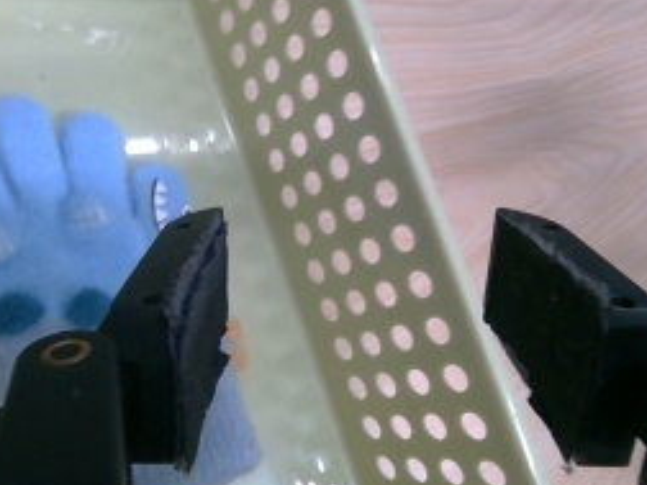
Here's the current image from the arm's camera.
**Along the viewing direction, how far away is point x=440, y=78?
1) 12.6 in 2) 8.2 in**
1) 12.6 in

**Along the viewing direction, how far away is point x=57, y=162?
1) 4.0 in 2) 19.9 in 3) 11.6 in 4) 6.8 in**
4) 6.8 in

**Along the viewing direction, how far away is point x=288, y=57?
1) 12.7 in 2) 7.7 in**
2) 7.7 in

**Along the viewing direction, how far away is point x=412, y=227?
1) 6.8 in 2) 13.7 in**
1) 6.8 in

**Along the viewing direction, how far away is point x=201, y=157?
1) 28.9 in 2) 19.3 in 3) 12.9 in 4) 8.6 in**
4) 8.6 in

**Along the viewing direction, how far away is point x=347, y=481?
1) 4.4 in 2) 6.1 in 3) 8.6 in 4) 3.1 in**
3) 8.6 in

